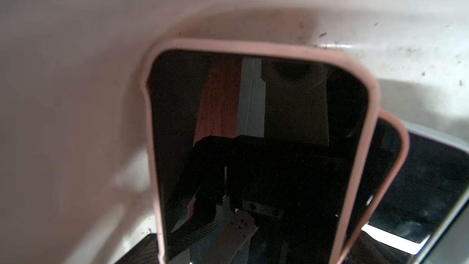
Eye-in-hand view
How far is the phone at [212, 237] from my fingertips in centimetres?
2.6 cm.

